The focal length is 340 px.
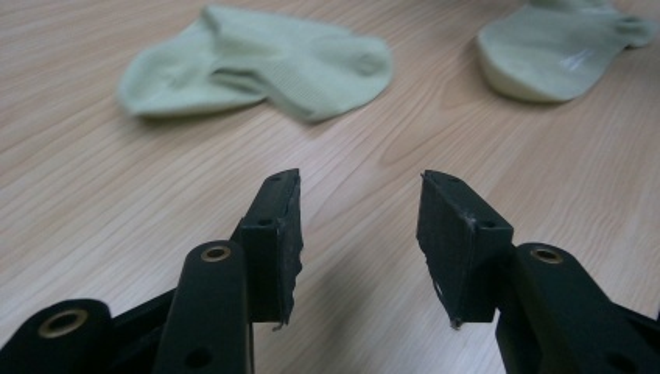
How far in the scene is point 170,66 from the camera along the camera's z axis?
0.560 feet

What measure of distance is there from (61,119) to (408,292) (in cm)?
17.6

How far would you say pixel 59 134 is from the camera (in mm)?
153

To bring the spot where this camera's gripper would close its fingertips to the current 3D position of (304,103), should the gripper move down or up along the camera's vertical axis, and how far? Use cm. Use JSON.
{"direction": "up", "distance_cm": 5.0}

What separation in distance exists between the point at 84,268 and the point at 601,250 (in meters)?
0.213

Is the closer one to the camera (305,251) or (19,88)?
(305,251)

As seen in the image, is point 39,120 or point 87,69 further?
point 87,69

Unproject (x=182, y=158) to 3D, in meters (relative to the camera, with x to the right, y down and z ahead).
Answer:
(-0.067, -0.013, 0.153)

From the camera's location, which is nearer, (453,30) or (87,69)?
(87,69)

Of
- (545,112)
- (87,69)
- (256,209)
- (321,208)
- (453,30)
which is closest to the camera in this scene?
(256,209)

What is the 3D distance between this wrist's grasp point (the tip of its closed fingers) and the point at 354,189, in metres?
0.041

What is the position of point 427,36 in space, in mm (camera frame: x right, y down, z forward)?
(67, -104, 232)

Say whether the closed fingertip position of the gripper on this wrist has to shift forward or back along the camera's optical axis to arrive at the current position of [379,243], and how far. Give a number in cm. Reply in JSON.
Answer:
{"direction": "forward", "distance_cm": 2.7}

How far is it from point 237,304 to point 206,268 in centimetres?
1.3

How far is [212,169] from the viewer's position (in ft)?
0.499

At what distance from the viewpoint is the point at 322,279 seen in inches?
5.09

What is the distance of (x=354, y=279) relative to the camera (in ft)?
0.429

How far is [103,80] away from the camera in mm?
176

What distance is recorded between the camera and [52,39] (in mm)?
189

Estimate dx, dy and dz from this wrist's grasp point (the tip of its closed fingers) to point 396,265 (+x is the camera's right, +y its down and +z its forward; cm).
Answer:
(1.7, 2.4, 2.2)

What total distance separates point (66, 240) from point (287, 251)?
10.1cm

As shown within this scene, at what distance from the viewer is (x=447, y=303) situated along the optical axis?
8.4cm

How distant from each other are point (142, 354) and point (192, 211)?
8.4 cm

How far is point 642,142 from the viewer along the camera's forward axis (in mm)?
195

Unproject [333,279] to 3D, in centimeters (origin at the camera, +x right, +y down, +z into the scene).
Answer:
(0.1, 3.5, 13.0)

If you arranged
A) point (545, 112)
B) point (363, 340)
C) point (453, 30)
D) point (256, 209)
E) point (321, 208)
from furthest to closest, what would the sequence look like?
point (453, 30), point (545, 112), point (321, 208), point (363, 340), point (256, 209)

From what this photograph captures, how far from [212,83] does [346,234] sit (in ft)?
0.340
